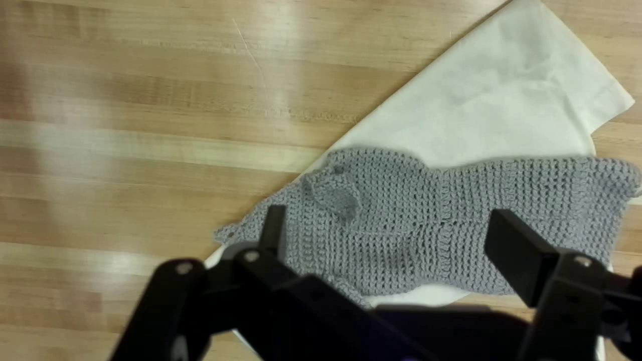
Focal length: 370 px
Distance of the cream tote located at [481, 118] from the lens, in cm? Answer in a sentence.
The range from the camera to the cream tote located at [481, 118] is 33.8 centimetres.
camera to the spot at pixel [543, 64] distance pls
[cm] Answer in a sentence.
Seen from the camera, the spot at pixel [543, 64] lies at a depth of 32.1 centimetres.
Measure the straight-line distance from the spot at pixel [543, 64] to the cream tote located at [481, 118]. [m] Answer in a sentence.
Taking depth into account, the spot at pixel [543, 64] and the cream tote located at [481, 118] are 0.066 metres apart.
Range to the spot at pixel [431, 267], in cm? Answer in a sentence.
Seen from the camera, the spot at pixel [431, 267] lies at a depth of 36.0 centimetres.
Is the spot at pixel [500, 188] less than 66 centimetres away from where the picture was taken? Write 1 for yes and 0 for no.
1
